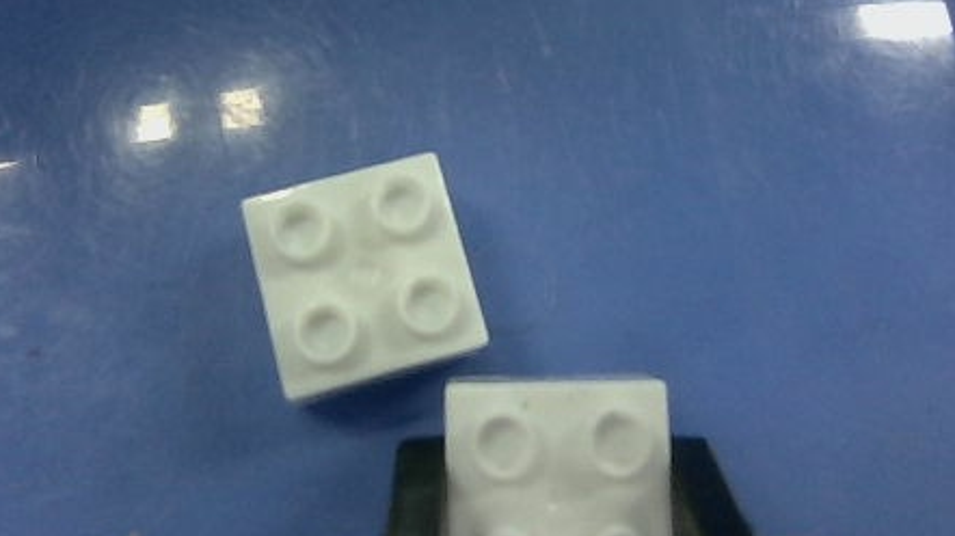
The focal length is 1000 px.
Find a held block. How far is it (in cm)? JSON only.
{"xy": [558, 500], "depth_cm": 14.1}
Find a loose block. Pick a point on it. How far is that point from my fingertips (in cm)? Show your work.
Where the fingertips would meet: at (553, 500), depth ≈ 16.0 cm
Loose block: at (364, 273), depth ≈ 15.7 cm
Ahead = object depth - fingertip depth = 15.7 - 16.0 = -0.3 cm
Right of the fingertips ≈ -3.0 cm
Down from the fingertips ≈ -3.7 cm
Distance = sqrt(ahead^2 + right^2 + down^2) = sqrt((-0.3)^2 + (-3.0)^2 + (-3.7)^2) = 4.8 cm
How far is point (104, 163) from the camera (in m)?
0.177
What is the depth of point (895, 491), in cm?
17.4
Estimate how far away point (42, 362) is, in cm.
16.6
